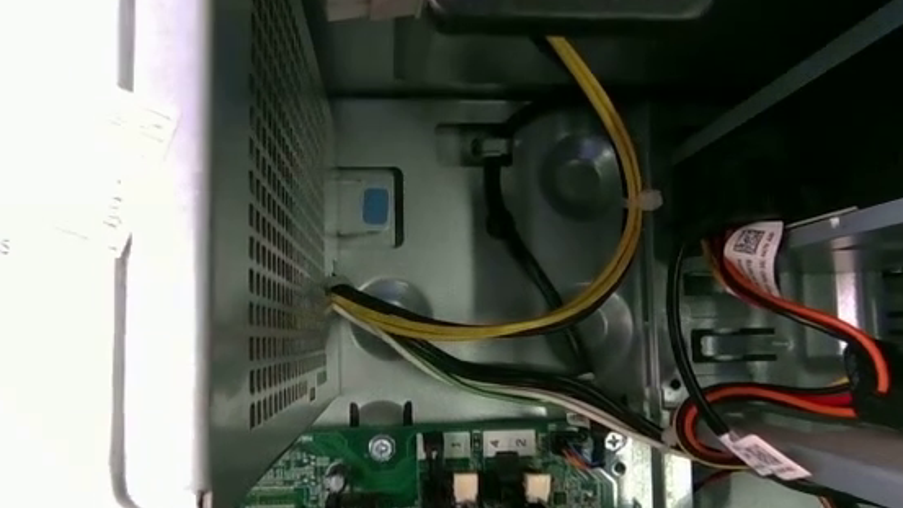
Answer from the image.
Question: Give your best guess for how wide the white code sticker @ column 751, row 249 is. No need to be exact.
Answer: 1 centimetre

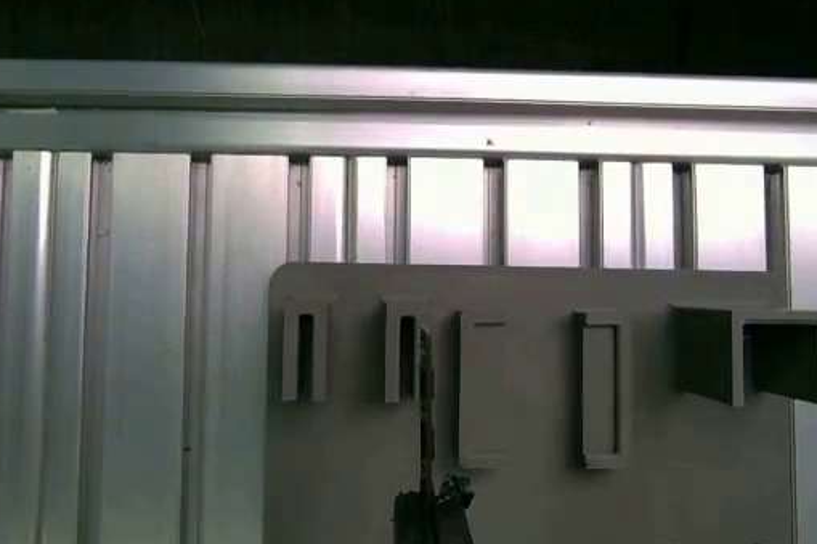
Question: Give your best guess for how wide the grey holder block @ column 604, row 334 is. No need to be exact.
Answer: 2 centimetres

